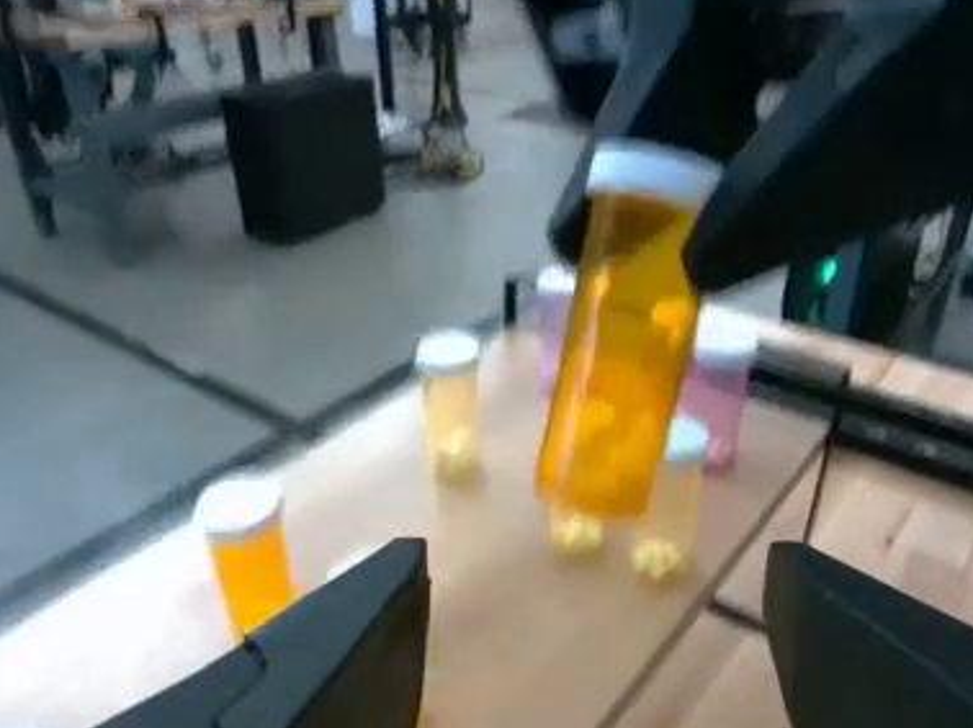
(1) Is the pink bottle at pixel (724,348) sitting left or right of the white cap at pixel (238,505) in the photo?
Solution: right
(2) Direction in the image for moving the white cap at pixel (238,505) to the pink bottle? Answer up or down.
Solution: up
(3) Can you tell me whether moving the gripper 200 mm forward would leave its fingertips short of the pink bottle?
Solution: yes
